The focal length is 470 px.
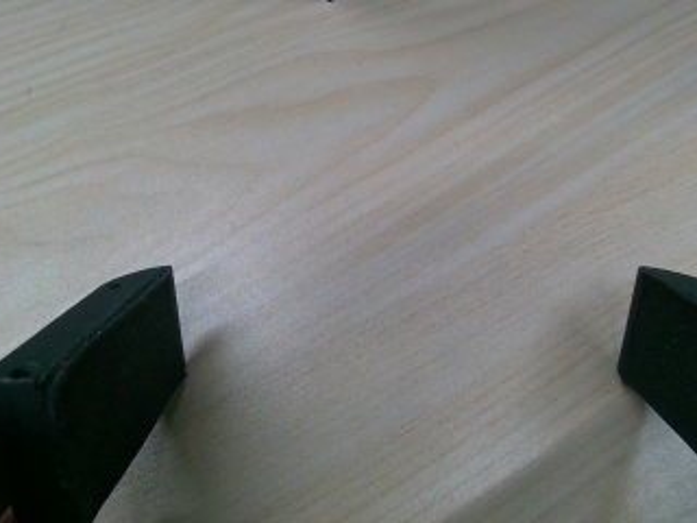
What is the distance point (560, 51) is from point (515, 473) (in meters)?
0.181

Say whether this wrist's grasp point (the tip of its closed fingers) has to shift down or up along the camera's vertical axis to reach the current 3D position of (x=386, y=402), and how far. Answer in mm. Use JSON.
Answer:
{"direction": "down", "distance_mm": 36}

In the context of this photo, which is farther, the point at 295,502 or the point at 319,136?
the point at 319,136

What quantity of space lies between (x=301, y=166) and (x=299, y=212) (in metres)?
0.019

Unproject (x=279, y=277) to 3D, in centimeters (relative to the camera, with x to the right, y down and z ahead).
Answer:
(-2.3, 0.6, 16.4)

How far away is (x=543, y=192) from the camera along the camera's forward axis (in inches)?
7.04

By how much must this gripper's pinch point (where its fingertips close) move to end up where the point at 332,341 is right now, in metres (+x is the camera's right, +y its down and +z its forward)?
(-0.017, 0.019, 0.042)

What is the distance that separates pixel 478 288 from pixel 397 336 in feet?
0.112

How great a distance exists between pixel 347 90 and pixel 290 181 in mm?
51

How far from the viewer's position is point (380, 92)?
198mm

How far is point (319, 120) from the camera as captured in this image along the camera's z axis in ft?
0.628

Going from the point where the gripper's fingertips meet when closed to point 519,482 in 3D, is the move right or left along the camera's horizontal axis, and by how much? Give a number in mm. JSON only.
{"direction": "right", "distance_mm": 39}

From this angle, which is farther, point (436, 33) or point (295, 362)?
point (436, 33)

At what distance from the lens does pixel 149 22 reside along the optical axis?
223 mm

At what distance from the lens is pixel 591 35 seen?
0.217 m

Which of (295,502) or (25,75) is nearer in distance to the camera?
(295,502)

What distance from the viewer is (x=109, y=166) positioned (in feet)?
0.597

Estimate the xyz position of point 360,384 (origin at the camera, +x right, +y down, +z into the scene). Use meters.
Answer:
(0.004, 0.039, 0.150)

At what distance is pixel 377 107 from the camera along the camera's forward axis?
19.5 centimetres

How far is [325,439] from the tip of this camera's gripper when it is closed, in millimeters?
58

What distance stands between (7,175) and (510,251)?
0.190 metres

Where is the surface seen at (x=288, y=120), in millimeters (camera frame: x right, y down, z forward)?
(-24, -57, 193)

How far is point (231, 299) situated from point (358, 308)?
43 millimetres

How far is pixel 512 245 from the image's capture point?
17.0 centimetres

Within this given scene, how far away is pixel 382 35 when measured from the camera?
21.1cm
